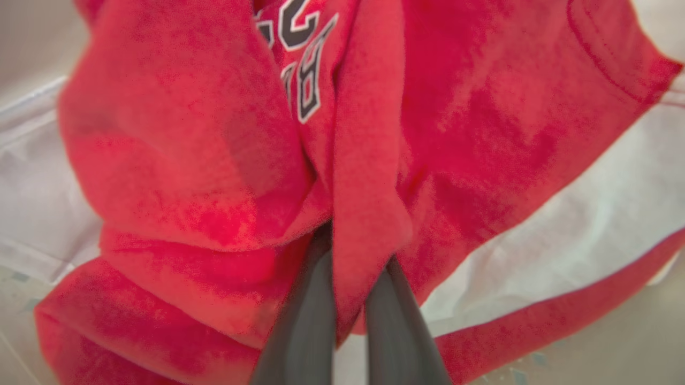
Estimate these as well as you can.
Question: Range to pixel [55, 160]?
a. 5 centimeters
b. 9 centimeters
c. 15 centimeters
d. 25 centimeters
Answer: b.

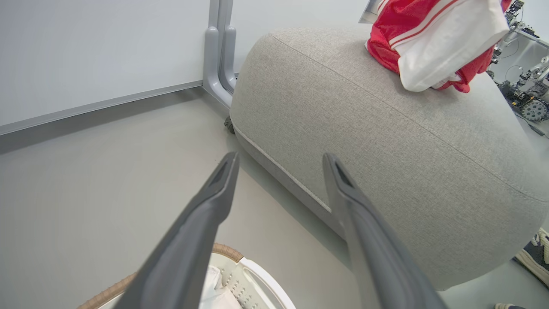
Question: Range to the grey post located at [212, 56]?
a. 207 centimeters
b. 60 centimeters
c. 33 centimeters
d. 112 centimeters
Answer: b.

